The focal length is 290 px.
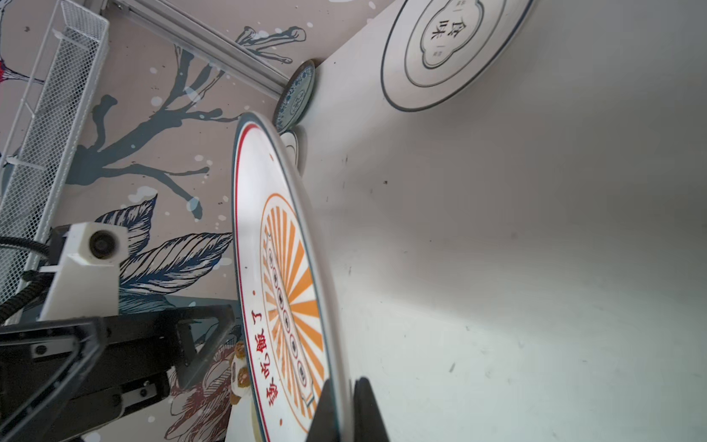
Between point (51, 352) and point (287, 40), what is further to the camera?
point (287, 40)

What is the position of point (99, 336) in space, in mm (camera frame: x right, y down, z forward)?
(-131, 56, 142)

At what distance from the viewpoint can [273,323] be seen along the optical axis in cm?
18.1

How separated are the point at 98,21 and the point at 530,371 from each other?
62.6 centimetres

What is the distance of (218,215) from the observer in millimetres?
589

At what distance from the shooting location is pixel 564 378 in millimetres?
173

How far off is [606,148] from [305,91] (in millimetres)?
488

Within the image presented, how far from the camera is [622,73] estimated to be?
18.8 cm

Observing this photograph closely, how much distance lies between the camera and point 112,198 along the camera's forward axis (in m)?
0.48

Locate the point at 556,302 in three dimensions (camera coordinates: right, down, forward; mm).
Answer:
(130, 49, 185)

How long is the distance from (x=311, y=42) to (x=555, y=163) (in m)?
0.48

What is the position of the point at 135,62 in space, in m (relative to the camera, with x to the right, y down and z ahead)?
(-0.390, -0.265, 0.507)

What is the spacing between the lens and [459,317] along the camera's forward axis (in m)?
0.23

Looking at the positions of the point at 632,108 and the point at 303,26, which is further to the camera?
the point at 303,26

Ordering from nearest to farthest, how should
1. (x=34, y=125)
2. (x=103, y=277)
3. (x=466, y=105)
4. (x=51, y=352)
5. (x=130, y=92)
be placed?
(x=51, y=352) → (x=103, y=277) → (x=466, y=105) → (x=34, y=125) → (x=130, y=92)

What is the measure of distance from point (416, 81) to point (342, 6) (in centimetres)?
22.9

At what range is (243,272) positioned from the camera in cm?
21.0

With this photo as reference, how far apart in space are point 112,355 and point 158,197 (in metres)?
0.39

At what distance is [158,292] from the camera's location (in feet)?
1.71

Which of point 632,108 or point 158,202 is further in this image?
point 158,202

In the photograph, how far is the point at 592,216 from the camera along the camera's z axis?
7.13 inches

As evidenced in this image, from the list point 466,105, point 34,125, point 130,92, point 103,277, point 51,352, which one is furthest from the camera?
point 130,92

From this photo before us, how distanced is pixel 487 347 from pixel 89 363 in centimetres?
24.3
